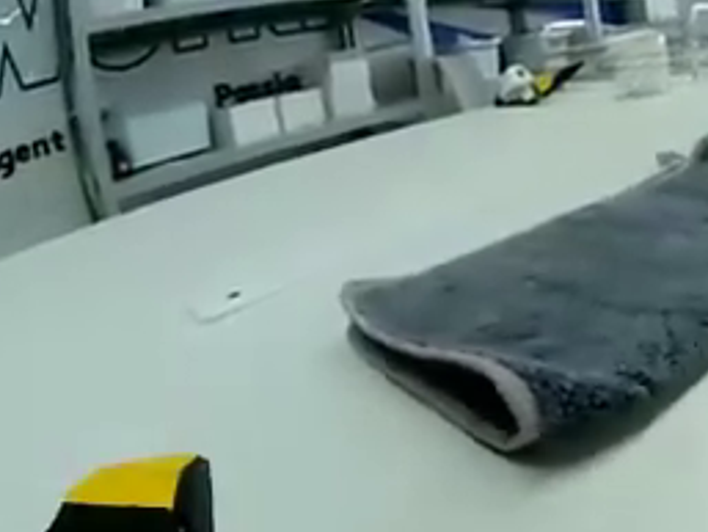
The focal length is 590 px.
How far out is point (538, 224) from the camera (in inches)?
15.21

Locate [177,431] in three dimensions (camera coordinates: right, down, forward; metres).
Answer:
(-0.081, 0.072, 0.243)

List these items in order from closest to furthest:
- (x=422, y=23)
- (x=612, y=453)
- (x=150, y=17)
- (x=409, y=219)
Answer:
1. (x=612, y=453)
2. (x=409, y=219)
3. (x=150, y=17)
4. (x=422, y=23)

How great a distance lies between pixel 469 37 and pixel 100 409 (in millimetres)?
3644

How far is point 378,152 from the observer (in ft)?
2.998

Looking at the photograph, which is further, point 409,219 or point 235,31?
point 235,31

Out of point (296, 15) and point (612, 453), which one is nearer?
point (612, 453)

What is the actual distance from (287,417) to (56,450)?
4.76 inches

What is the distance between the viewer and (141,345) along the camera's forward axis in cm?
34.6

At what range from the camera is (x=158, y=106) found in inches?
97.84

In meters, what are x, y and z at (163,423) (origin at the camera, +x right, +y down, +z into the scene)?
(-0.090, 0.071, 0.252)

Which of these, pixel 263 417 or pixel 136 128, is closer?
pixel 263 417

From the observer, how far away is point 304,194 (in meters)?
0.697

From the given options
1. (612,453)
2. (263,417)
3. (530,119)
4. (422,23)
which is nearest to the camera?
(612,453)

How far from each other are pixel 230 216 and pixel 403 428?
50.7 centimetres

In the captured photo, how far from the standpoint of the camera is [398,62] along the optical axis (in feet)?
9.196

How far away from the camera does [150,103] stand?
2466mm

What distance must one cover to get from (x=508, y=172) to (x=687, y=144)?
0.197 meters

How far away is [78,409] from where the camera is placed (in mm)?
279

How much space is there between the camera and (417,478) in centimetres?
18.1

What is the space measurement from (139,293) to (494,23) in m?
3.704

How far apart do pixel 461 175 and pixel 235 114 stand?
1.895 m

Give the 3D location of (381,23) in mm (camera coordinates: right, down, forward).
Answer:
(103, -1315, 3022)
